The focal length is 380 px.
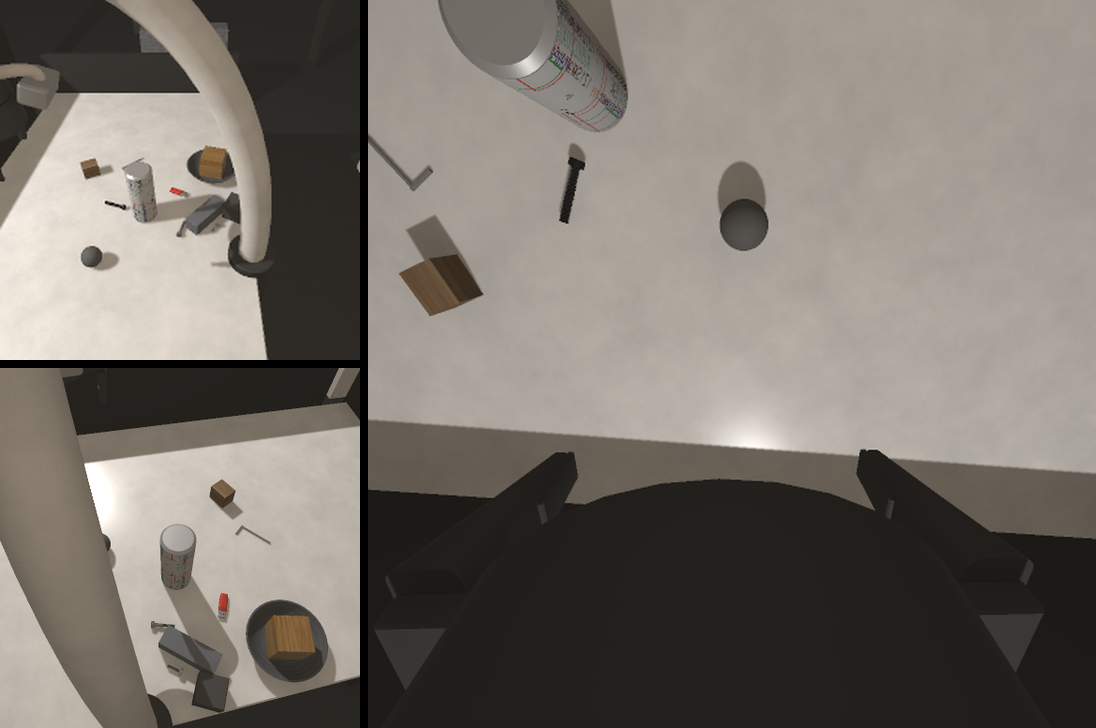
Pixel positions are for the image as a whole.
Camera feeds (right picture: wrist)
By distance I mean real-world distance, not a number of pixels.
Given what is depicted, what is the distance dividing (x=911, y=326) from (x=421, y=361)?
0.479m

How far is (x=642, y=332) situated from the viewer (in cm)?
36.1

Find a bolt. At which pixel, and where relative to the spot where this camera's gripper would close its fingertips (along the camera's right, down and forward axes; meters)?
(571,187), offset (-0.127, -0.173, 0.193)

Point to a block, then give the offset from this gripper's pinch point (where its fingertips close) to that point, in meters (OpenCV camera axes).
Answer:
[441,283], offset (-0.235, -0.095, 0.198)

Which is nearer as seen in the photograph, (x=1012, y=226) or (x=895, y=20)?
(x=895, y=20)

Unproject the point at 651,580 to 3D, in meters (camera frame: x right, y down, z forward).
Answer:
(-0.007, 0.019, 0.033)

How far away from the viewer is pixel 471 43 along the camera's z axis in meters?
0.172

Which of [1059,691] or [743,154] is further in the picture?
[1059,691]

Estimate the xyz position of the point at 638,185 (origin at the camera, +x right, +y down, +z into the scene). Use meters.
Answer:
(-0.078, -0.149, 0.315)

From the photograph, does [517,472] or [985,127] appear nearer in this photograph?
[985,127]

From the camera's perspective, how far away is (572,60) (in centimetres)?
19.5

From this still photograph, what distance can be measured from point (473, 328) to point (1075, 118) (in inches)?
21.46

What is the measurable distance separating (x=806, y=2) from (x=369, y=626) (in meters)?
0.698

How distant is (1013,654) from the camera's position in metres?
0.067

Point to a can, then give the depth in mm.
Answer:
(541, 56), 176 mm

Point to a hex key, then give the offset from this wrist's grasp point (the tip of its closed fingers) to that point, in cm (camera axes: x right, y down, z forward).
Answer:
(398,171), offset (-26.7, -18.7, 19.4)

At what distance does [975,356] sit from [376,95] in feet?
1.830

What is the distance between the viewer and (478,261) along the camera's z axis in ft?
1.104

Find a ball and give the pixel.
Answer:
[743, 224]

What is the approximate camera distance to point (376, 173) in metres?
0.311

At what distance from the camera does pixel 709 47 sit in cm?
28.1

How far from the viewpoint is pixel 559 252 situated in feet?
1.097
